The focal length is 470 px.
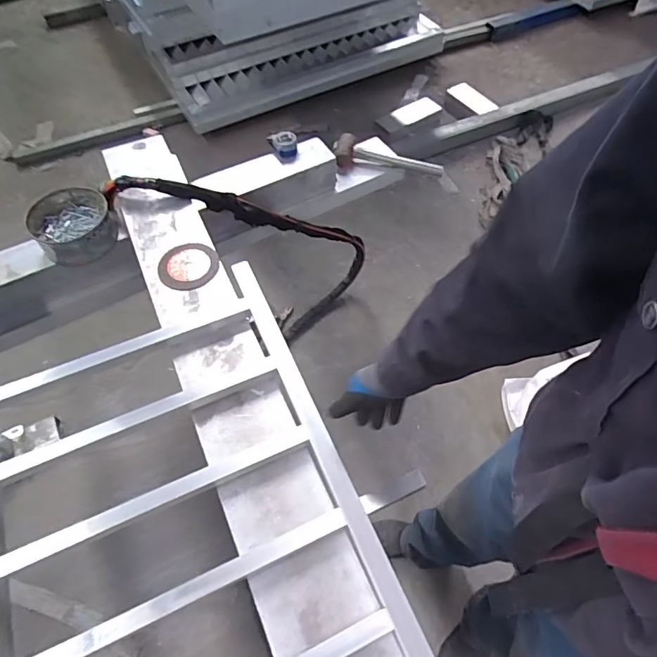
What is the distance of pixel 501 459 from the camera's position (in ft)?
2.246

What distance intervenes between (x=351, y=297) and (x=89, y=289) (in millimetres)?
897

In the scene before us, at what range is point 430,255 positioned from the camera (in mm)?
1746

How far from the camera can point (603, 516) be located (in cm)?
27.4

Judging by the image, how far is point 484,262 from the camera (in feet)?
1.531

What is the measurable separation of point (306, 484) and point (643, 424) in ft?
1.711

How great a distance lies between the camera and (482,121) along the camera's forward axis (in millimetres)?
2263

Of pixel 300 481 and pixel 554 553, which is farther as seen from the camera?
pixel 300 481

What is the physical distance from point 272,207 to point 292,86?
1.679 m

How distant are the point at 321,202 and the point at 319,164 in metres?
0.122

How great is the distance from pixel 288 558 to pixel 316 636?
0.324 ft

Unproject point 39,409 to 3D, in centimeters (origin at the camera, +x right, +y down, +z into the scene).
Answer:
(-87.1, 24.3, 143.0)

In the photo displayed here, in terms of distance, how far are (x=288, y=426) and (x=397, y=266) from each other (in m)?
1.186

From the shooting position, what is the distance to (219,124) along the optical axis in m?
2.502

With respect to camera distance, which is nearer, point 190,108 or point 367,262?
point 367,262

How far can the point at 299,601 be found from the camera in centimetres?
62.4

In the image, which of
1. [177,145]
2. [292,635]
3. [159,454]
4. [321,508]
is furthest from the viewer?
[177,145]

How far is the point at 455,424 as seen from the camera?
1.434 metres

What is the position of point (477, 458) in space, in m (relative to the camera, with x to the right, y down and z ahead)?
(0.441, 0.387, 1.406)

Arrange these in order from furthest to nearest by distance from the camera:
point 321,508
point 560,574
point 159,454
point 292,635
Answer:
point 159,454
point 321,508
point 292,635
point 560,574

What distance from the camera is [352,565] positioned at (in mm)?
646

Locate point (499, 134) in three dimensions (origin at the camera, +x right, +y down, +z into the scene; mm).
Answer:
(797, -908, 2215)

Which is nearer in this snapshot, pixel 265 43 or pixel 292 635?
pixel 292 635
